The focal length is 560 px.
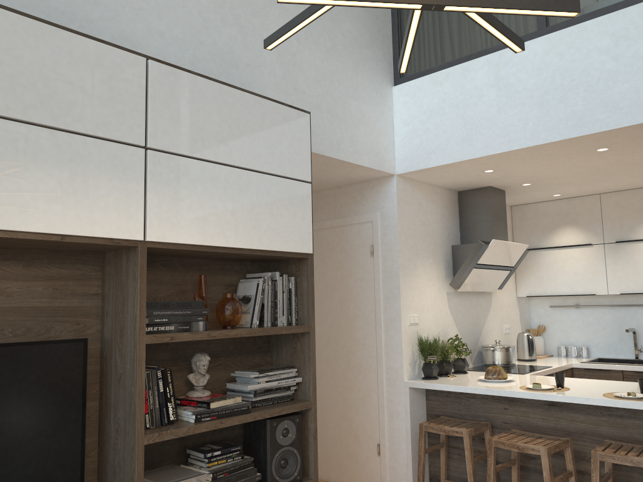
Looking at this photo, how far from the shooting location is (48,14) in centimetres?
240

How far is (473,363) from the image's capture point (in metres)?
4.89

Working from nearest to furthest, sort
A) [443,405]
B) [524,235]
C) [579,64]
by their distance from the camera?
[579,64] < [443,405] < [524,235]

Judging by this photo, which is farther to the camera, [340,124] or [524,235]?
[524,235]

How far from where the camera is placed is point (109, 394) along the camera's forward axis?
2339 millimetres

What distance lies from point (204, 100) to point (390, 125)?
204cm

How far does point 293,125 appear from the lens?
2.98m

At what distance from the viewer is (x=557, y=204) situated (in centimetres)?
548

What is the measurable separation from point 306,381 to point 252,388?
1.16 feet

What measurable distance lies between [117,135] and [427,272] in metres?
2.88

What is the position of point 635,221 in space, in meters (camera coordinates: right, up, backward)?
(2.82, 0.17, -5.00)

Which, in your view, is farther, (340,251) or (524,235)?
(524,235)

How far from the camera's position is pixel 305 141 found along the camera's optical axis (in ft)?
9.96

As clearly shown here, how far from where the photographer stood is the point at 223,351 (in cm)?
290

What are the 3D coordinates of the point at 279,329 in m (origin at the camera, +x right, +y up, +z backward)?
(-0.21, -0.44, -2.79)

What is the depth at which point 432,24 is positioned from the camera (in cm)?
420

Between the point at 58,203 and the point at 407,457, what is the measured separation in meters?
3.07

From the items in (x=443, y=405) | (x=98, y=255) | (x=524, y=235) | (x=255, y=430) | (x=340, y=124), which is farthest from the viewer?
(x=524, y=235)

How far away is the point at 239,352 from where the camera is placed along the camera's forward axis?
298 centimetres

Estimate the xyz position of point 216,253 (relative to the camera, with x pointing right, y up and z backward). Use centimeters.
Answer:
(-49, -6, -261)

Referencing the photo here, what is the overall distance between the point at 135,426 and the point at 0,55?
1444 mm

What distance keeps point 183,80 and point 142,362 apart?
48.5 inches

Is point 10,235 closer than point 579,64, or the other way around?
point 10,235
